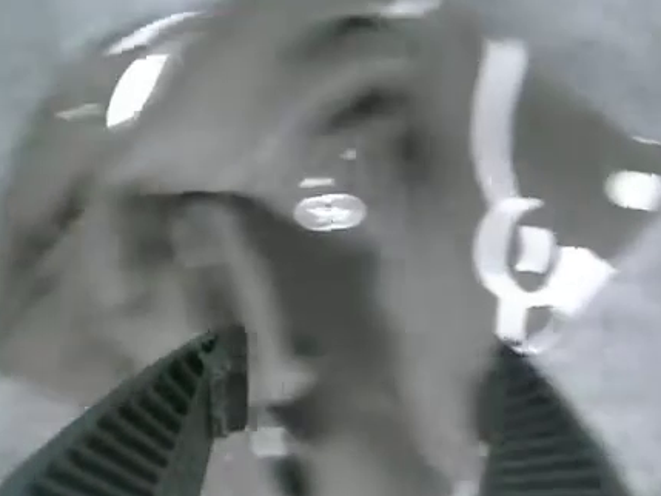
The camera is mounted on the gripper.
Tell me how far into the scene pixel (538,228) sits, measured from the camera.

7.1 inches.

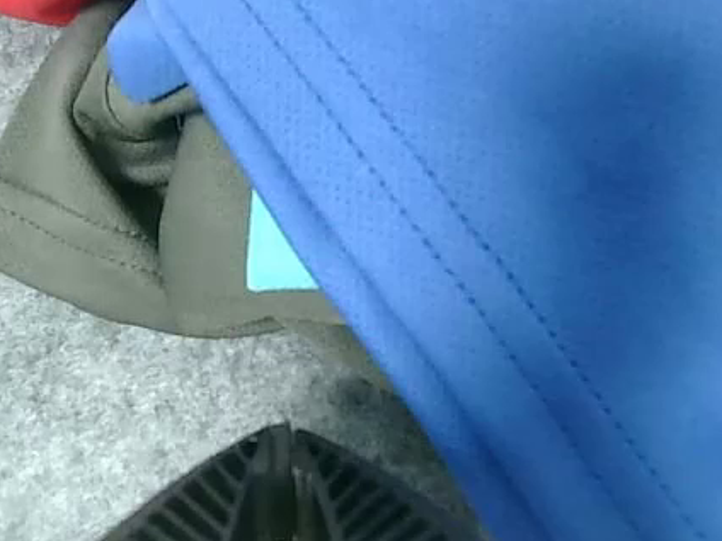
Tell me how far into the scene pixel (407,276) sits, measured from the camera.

4.0 inches.

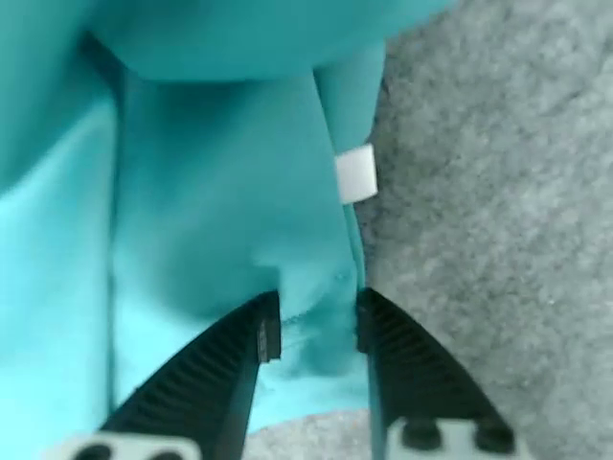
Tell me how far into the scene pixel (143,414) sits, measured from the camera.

3.3 inches.

